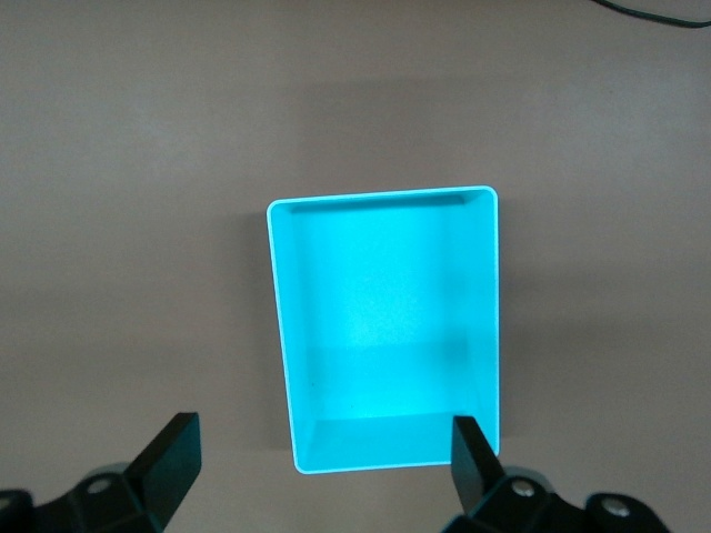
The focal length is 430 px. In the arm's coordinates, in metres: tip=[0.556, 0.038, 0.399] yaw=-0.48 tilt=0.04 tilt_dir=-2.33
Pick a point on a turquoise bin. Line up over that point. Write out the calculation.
Turquoise bin: pixel (386, 277)
Where the gripper would land: (350, 267)
Gap right in the picture ≈ 0.045 m
Gap up in the picture ≈ -0.013 m
Picture right, in the arm's axes = (cos(yaw), sin(yaw)) = (cos(-0.48), sin(-0.48)) = (0.887, -0.462)
Picture up, in the arm's axes = (-sin(yaw), cos(yaw)) = (0.462, 0.887)
Move = gap right × picture right + gap up × picture up = 0.045 × (0.887, -0.462) + (-0.013) × (0.462, 0.887) = (0.034, -0.032) m
Goal = tip + move = (0.556, 0.038) + (0.034, -0.032) = (0.590, 0.006) m
Distance to move = √(0.034² + (-0.032)²) = 0.047 m
Lined up already (within 0.02 m)? 0.047 ≥ 0.02, so no
